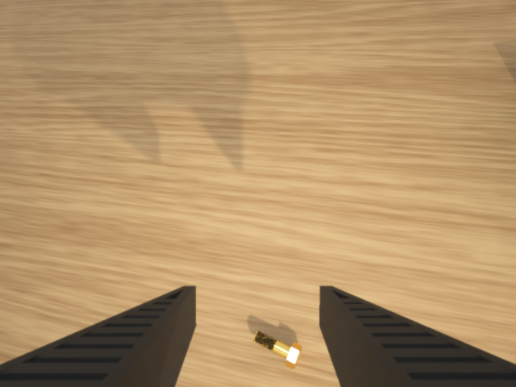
[request] Check whether the end effector's approach axis comes within 4 centimeters of the bolt. True or false?
[reply] false
[request] find the forward offset of the bolt from the fingertips along the approach axis
Round it.
[reply] around 6 centimeters
[request] I'm aiming for the spot at 351,86: left or right from here?
[reply] right
[request] Do I correct left or right to get aligned with the spot at 128,68?
[reply] left
[request] In this image, is the spot at 133,214 less than 30 centimeters from the tips of the fingers? True or false?
[reply] true
[request] How far is the spot at 128,68 in front of your fingers, counting only the direction they point? Round it.
[reply] around 24 centimeters
